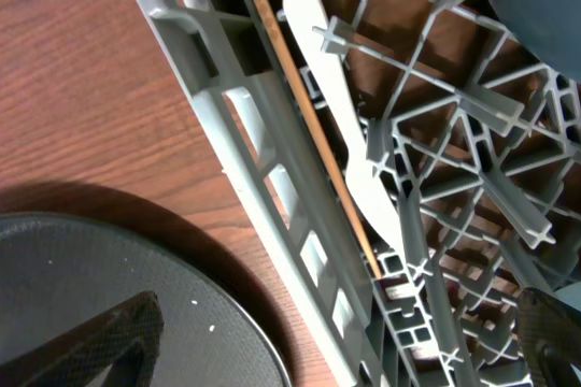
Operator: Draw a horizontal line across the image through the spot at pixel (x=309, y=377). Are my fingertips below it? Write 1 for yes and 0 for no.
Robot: 0
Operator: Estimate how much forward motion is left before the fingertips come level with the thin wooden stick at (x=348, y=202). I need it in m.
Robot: around 0.130 m
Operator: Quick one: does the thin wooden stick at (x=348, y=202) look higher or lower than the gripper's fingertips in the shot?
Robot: higher
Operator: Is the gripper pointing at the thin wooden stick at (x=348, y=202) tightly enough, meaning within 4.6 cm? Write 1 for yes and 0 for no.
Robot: 1
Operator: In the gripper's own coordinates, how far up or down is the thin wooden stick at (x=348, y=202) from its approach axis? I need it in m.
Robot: down 0.029 m
